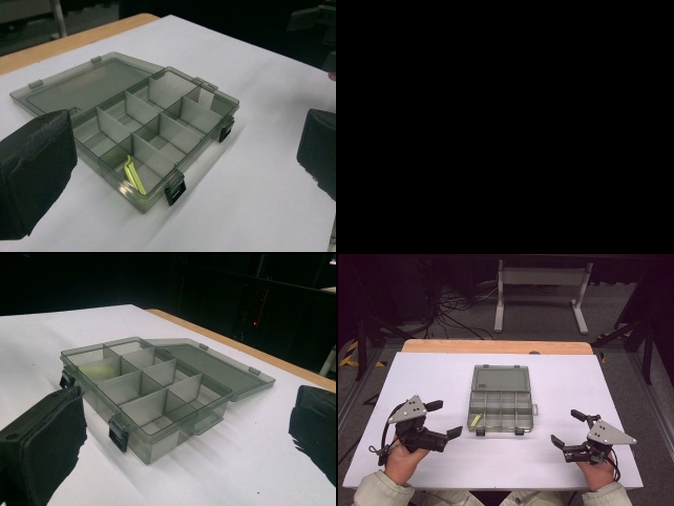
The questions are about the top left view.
1. need distance the surface at (65, 158) to the surface at (266, 240)
Report lengths in centimeters.
22.5cm
2. What is the distance between the camera and the surface at (266, 240) (centimeters)?
22.5cm
3. Which lies at the greater depth: the surface at (175, 221) or the surface at (278, 97)?
the surface at (278, 97)
4. The surface at (278, 97) to the surface at (219, 194), how far (centimeters)?
24.5cm
5. Is it more than 40cm from the camera to the surface at (219, 194)? Write 1 for yes and 0 for no.
0
6. depth from camera for the surface at (65, 158)
Report lengths in centimeters.
7.6cm
7. Estimate depth: the surface at (261, 49). Report lengths in centimeters.
56.3cm
